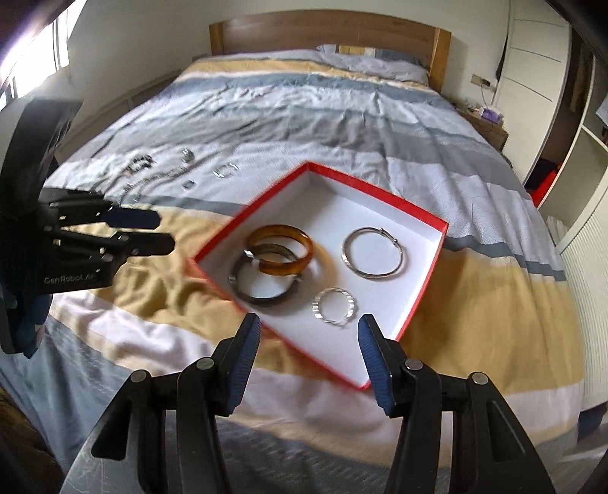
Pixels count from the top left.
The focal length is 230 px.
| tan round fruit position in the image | Can't see any tan round fruit |
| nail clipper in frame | No |
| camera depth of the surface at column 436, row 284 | 0.222 m |
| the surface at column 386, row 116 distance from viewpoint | 0.530 m |
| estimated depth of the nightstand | 1.029 m |
